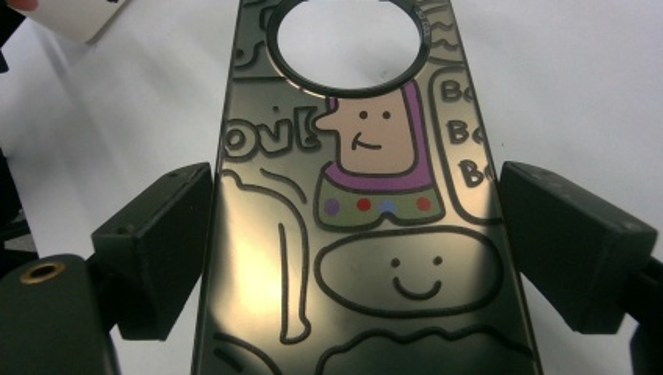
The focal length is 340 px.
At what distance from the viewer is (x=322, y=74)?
0.20 meters

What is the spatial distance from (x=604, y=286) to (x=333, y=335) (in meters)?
0.05

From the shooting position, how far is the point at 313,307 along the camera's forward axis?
7.3 cm

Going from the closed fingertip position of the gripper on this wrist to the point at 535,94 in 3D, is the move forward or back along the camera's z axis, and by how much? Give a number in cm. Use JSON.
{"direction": "forward", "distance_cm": 3.4}

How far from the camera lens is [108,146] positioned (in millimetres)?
255

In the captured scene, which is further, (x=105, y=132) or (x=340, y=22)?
(x=105, y=132)

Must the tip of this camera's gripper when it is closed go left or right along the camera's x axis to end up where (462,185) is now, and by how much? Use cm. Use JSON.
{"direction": "right", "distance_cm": 2.4}

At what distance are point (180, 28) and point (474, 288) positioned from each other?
28.1cm

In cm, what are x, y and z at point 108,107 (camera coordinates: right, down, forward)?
(-17.7, -6.4, 26.9)

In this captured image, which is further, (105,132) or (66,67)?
(66,67)

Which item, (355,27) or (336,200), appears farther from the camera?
(355,27)

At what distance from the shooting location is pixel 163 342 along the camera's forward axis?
184 mm

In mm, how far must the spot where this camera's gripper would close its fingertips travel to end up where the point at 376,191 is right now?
30

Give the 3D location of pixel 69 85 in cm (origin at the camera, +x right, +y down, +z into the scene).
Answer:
(-23.3, -9.1, 30.1)

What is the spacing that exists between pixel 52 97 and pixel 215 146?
8.32 inches

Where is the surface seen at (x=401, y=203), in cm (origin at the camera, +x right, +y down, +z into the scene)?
(1.7, 0.4, 8.2)

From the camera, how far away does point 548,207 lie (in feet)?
0.24

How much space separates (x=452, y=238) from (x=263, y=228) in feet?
0.14

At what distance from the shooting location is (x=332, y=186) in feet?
0.28

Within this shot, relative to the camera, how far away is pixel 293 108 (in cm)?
9.4

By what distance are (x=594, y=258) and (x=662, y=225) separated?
85 millimetres

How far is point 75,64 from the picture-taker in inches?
12.06

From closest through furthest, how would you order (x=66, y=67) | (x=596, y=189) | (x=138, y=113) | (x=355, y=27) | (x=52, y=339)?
(x=52, y=339) → (x=596, y=189) → (x=355, y=27) → (x=138, y=113) → (x=66, y=67)

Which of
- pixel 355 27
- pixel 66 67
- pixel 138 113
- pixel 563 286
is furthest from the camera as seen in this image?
pixel 66 67

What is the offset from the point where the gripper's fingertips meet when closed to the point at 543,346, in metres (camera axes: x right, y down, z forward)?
(0.066, 0.049, 0.006)

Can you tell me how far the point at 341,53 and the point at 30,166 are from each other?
0.935 feet

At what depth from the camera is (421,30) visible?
0.353 feet
